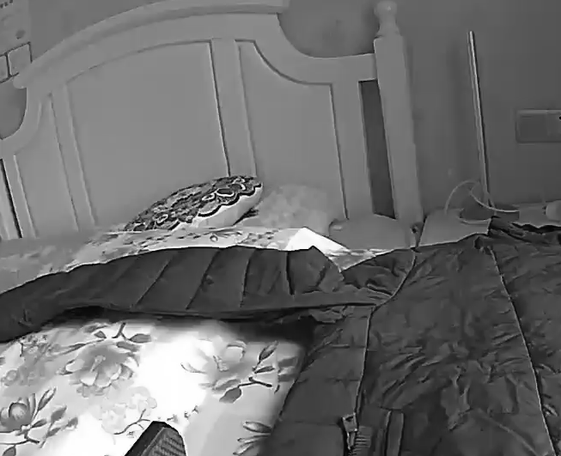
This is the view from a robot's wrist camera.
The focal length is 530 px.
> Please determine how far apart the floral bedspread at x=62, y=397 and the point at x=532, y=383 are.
roughly 0.37 meters
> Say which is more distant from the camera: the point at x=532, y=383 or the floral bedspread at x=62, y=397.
the floral bedspread at x=62, y=397
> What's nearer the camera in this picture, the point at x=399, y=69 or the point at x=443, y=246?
the point at x=443, y=246
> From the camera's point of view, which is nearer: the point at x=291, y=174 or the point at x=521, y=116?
the point at x=521, y=116
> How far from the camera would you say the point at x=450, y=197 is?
roughly 1.35 meters
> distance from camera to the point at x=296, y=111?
roughly 1.40 meters
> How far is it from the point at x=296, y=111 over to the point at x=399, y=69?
roughly 0.29 meters
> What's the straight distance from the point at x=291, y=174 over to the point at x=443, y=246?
roughly 0.87 meters
